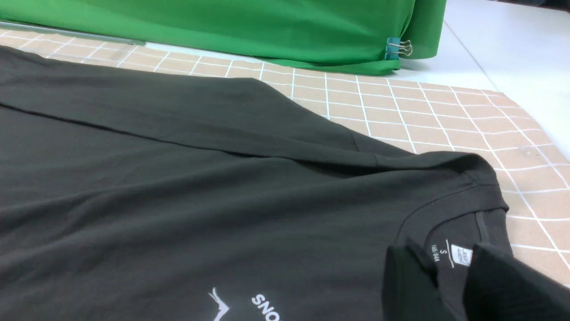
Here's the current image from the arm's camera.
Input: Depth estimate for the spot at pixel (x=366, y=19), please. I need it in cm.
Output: around 57.3 cm
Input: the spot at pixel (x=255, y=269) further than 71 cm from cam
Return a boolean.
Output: false
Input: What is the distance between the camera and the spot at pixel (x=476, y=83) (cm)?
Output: around 63.1 cm
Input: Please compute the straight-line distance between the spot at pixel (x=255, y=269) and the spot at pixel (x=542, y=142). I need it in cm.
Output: around 41.3 cm
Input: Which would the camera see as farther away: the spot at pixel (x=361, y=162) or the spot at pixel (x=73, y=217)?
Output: the spot at pixel (x=361, y=162)
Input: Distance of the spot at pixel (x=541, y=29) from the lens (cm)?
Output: around 90.0 cm
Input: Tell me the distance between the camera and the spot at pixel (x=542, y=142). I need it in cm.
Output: around 50.8 cm
